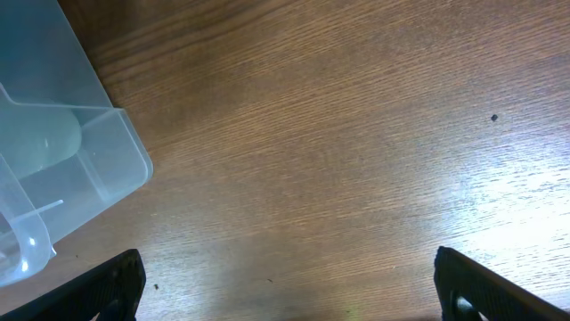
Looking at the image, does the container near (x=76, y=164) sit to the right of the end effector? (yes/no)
No
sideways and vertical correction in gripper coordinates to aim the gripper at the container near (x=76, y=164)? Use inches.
8.5 to the left / 2.3 down
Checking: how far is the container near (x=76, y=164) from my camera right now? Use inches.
11.8
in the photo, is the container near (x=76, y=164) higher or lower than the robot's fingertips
Higher
